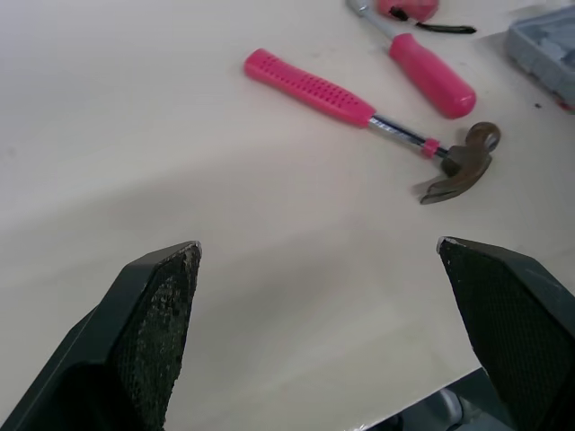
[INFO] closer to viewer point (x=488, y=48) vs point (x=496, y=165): point (x=496, y=165)
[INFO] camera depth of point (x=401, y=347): 15.4 cm
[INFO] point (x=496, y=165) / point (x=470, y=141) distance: 2.2 cm
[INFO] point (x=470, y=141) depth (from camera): 21.0 cm
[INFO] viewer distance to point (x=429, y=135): 22.6 cm
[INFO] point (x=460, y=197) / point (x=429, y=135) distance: 5.0 cm
